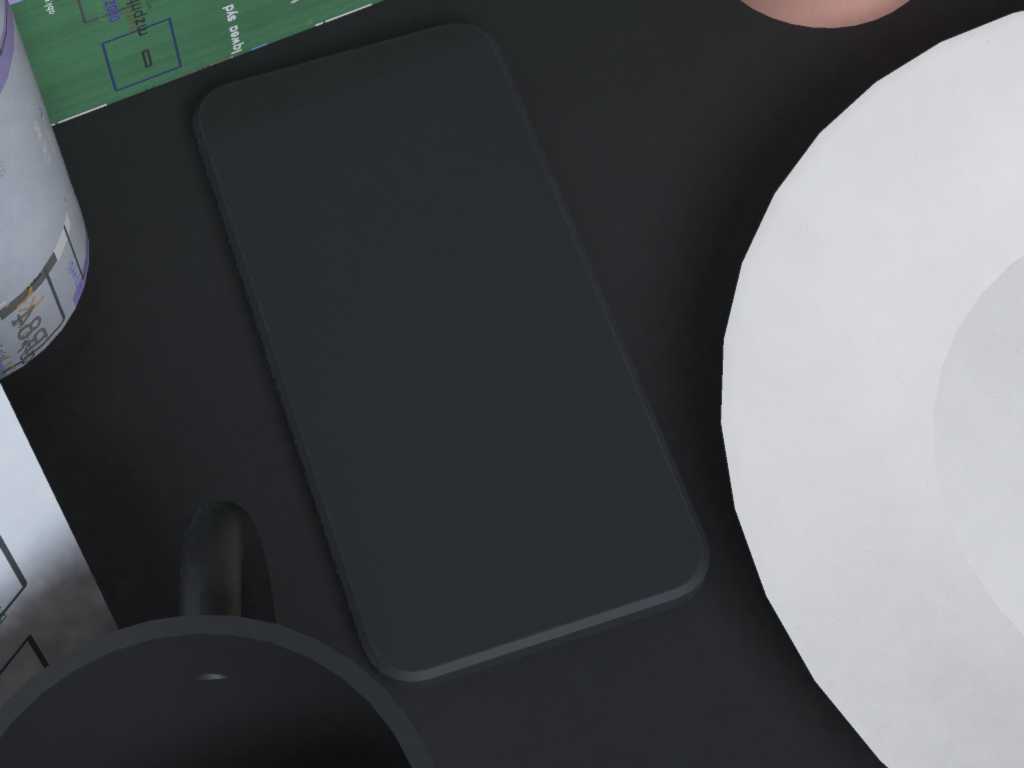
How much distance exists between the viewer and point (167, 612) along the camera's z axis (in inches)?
16.44

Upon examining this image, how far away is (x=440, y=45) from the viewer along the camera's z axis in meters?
0.475

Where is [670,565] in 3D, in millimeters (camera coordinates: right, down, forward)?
(33, 38, 414)

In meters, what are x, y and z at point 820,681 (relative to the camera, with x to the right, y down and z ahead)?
(0.060, 0.058, 0.387)

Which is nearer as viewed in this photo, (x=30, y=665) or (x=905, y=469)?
(x=30, y=665)

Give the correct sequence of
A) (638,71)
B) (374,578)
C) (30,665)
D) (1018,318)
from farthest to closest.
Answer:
(638,71)
(1018,318)
(374,578)
(30,665)

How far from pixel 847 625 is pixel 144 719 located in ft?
0.483

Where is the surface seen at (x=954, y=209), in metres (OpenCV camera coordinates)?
(0.100, -0.040, 0.453)

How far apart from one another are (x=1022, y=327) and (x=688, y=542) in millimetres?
94

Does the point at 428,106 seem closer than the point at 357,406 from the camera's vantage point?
No

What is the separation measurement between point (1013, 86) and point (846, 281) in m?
0.066

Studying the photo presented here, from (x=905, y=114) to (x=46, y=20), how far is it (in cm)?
19.4

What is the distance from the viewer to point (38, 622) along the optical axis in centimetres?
34.0

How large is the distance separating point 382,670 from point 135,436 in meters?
0.080

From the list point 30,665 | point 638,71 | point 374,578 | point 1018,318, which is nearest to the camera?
point 30,665

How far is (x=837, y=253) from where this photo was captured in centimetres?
44.0

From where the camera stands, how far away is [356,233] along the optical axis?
1.480 feet

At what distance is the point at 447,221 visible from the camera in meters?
0.453

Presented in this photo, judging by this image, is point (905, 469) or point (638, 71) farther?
point (638, 71)

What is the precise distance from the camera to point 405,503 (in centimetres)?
42.0

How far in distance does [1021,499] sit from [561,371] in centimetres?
10.2

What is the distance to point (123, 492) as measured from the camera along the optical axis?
0.430m

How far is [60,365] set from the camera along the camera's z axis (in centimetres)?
44.0
